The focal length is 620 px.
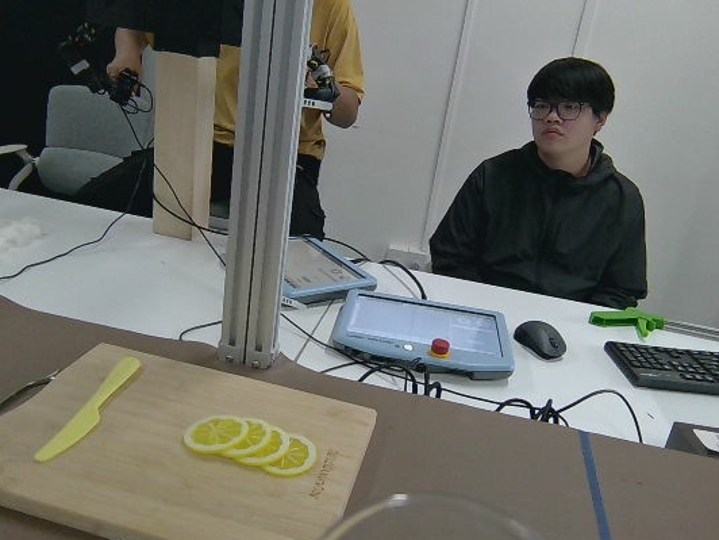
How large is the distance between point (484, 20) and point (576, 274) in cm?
122.3

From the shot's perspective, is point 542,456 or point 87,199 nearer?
point 542,456

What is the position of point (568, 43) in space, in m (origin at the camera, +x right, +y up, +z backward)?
(0.783, 0.846, -2.333)

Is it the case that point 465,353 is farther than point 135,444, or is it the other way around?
point 465,353

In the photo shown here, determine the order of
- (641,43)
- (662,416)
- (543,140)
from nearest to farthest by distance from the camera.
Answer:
(662,416), (543,140), (641,43)

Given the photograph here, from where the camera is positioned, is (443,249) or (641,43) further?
(641,43)

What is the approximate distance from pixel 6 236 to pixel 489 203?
111.3cm

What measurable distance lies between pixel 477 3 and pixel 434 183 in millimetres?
699

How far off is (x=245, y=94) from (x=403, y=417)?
1.259 feet

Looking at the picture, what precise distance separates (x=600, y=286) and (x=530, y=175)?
33.5 centimetres

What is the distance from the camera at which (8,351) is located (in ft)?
2.342

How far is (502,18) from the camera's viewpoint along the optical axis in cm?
233.9

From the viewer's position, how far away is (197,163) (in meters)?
1.374

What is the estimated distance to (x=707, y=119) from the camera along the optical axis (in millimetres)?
2345

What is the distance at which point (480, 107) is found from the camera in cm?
246.2

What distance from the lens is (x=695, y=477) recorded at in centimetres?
66.6

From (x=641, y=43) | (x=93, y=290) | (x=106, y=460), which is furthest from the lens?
(x=641, y=43)

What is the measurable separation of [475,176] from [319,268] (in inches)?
23.88

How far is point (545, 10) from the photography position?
2.307m

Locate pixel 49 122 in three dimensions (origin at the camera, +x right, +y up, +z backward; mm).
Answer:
(-1219, 580, -2473)

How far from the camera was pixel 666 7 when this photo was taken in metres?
2.241

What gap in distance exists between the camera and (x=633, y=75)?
2333 mm

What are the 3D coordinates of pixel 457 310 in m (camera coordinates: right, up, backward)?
(0.184, -0.076, -1.173)
